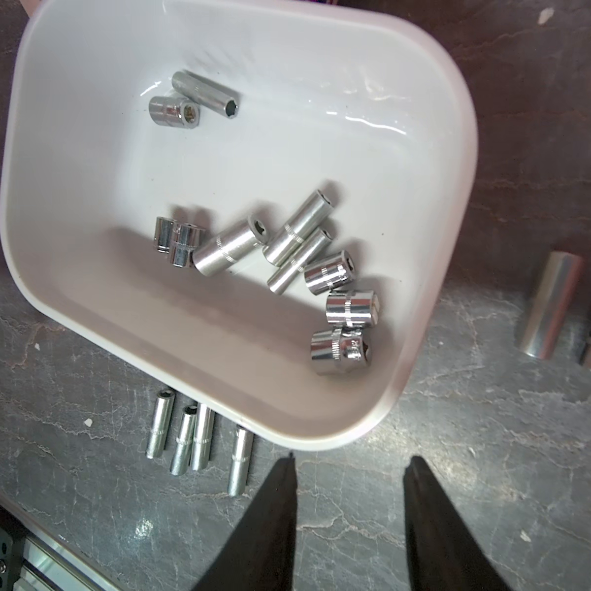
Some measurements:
whats the distance gripper tips -> the heaped sockets at pixel 283,252 5.2 inches
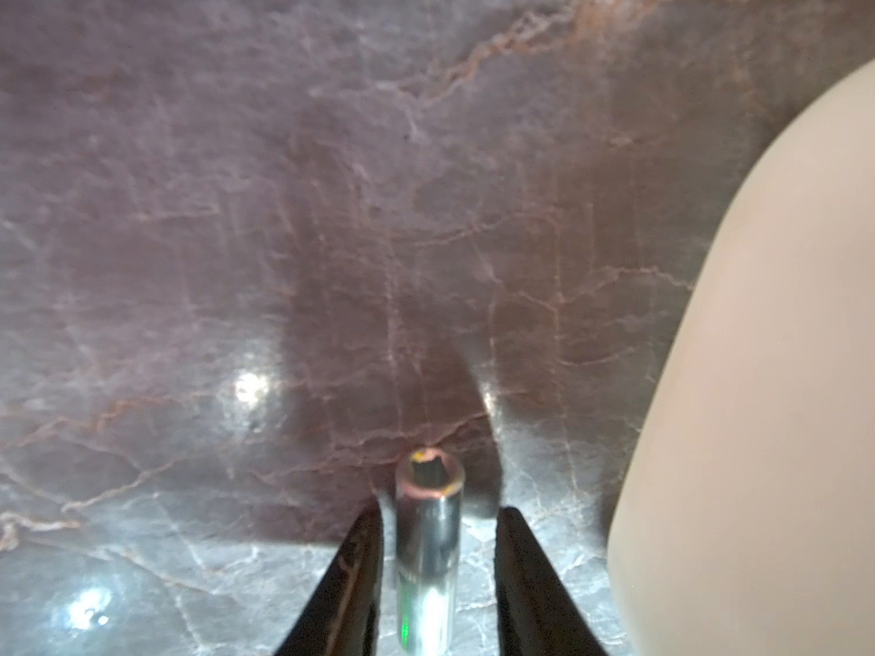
whats the distance gripper tips -> the chrome socket at pixel 429,540 0.2 inches
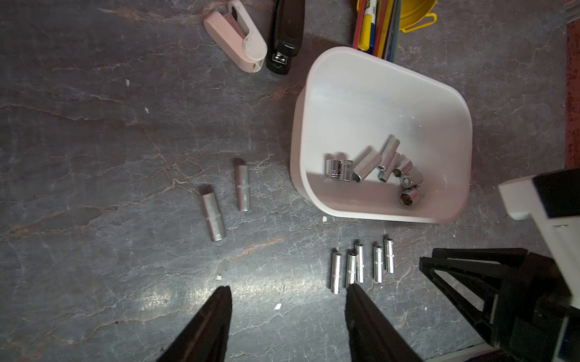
whats the distance gripper tips -> the black stapler at pixel 285,34 8.8 inches
